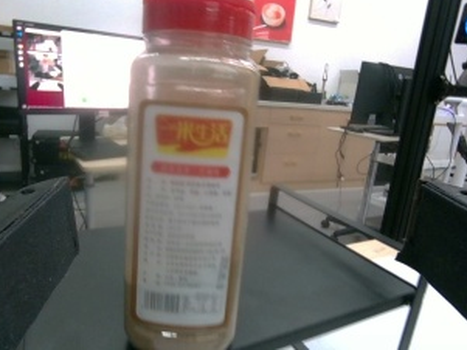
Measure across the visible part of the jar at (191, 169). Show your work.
Physical size ≈ 6.4 cm
Endpoints: (129, 165), (248, 174)
Size in the image = √((248 - 129)² + (174 - 165)²) = 119 px
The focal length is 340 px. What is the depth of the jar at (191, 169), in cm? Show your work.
Distance = focal length × physical size / size in the image = 340 × 6.4 / 119 = 18.3 cm
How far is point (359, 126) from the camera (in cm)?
203.7
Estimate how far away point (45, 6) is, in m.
2.585
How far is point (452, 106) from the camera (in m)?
2.515
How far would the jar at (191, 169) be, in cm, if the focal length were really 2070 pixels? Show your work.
Distance = focal length × physical size / size in the image = 2070 × 6.4 / 119 = 111.3 cm
